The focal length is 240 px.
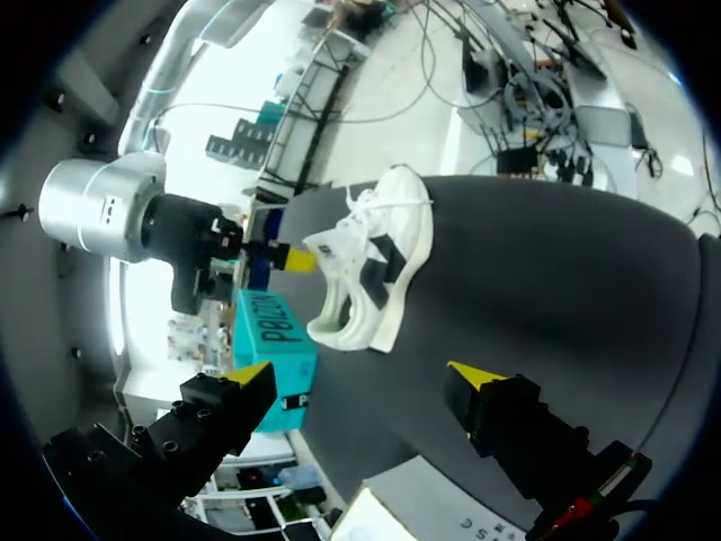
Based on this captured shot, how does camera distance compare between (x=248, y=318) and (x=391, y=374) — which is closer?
(x=391, y=374)

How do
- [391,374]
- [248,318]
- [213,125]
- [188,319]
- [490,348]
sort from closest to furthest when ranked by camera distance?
[490,348] < [391,374] < [248,318] < [213,125] < [188,319]

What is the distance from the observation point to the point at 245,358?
0.821 metres

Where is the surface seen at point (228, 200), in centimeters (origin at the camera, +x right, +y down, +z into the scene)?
(-169.6, -97.3, 258.2)

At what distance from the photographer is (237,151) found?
7.150ft

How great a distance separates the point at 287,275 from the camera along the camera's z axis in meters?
0.812

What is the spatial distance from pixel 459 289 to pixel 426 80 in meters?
2.058

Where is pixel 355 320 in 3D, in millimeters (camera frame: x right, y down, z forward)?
(-8, 59, 318)

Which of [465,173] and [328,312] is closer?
[328,312]

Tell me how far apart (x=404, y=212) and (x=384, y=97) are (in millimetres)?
2316

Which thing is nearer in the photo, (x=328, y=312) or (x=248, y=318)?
(x=328, y=312)

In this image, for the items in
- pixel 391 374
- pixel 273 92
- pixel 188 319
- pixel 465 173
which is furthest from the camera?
pixel 188 319

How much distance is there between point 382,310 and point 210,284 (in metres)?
0.225

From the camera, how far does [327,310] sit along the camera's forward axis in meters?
0.358

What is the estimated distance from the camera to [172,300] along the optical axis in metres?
0.178

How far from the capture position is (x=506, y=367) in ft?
0.687

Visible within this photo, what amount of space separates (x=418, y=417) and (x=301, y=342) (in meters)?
0.365

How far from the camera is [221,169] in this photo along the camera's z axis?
2407mm

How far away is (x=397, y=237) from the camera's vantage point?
31.4cm

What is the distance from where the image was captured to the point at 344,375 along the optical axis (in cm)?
45.3

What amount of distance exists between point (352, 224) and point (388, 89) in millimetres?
2392

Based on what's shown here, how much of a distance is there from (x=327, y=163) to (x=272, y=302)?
2.377 metres

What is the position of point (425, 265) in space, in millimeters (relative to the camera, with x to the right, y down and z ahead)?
(90, -16, 329)
